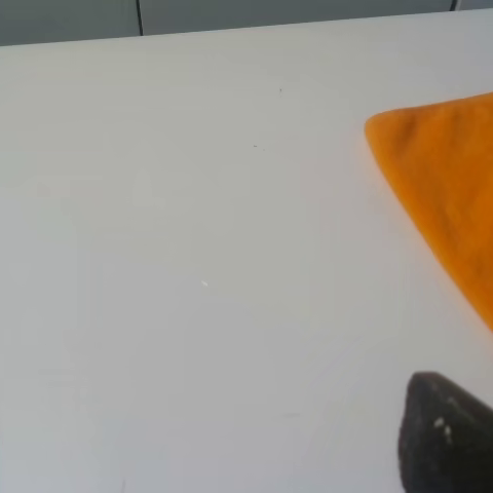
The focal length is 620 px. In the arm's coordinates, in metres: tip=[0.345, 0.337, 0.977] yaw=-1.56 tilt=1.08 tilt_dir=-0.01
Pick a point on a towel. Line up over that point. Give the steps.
Towel: pixel (447, 195)
Where the gripper would land: below the picture
Gap right in the picture ≈ 0.212 m
Gap up in the picture ≈ 0.269 m
Picture right, in the arm's axes = (cos(yaw), sin(yaw)) = (cos(-1.56), sin(-1.56)) = (0.011, -1.000)
Picture up, in the arm's axes = (-sin(yaw), cos(yaw)) = (1.000, 0.011)
Move = gap right × picture right + gap up × picture up = 0.212 × (0.011, -1.000) + 0.269 × (1.000, 0.011) = (0.271, -0.209) m
Target = tip + move = (0.345, 0.337) + (0.271, -0.209) = (0.616, 0.128) m
Distance to move = √(0.271² + (-0.209)²) = 0.342 m
Lined up already (within 0.02 m)? 0.342 ≥ 0.02, so no
